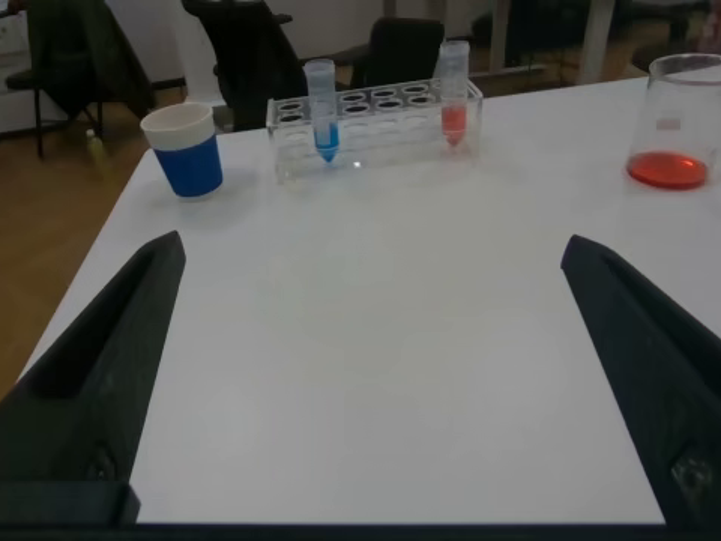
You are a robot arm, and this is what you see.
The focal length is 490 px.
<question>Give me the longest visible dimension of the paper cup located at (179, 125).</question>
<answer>Roughly 10.4 cm</answer>
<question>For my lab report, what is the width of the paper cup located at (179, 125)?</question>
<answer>Roughly 6.5 cm</answer>
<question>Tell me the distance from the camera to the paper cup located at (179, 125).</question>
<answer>Roughly 54.5 cm</answer>
